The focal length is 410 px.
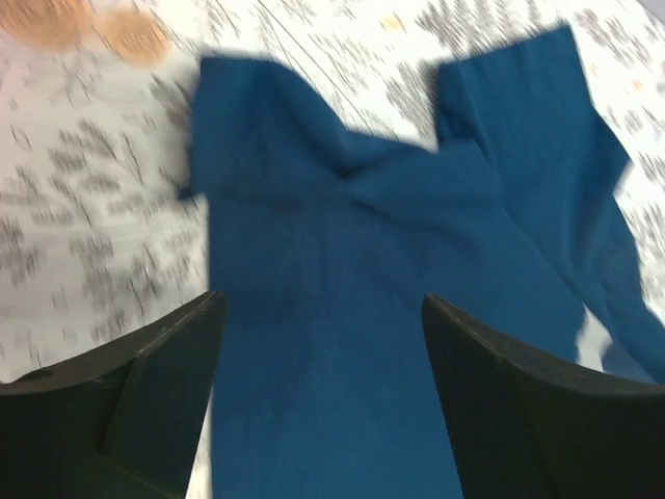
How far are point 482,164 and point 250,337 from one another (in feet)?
0.597

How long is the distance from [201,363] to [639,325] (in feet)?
1.143

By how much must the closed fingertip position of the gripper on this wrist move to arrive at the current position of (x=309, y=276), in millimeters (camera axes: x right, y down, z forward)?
(-7, -5, 84)

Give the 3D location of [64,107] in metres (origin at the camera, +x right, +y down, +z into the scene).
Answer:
(-0.121, -0.068, 0.188)

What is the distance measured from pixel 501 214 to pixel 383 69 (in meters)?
0.124

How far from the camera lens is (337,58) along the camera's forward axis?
244 mm

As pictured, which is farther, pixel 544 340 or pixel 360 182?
pixel 544 340

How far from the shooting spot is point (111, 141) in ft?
0.641

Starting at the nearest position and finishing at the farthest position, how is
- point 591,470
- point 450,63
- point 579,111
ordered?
point 591,470 < point 450,63 < point 579,111

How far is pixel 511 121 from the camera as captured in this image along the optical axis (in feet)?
0.962

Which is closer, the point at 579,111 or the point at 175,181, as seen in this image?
the point at 175,181

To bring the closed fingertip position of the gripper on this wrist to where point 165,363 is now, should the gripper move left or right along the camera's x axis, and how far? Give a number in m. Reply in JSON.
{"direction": "left", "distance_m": 0.036}

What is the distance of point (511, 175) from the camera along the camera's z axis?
0.957ft

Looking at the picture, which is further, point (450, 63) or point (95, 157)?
point (450, 63)

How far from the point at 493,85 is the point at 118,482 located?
12.18 inches

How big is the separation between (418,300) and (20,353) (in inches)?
8.34

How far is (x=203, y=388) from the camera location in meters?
0.126

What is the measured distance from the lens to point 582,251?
305 mm

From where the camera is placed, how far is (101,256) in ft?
0.634

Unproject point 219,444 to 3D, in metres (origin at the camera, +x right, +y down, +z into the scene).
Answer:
(-0.055, 0.100, 0.211)

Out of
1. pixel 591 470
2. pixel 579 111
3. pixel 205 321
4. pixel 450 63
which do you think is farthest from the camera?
pixel 579 111

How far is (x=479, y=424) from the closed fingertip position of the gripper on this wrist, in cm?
7.1

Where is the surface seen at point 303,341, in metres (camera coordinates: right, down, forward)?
(-0.012, 0.050, 0.231)

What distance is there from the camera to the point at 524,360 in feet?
0.278

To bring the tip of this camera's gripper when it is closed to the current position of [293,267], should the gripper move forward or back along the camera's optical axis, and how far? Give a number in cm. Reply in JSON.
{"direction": "forward", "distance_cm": 8.0}

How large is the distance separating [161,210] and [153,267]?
0.095ft

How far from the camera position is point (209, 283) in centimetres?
21.2
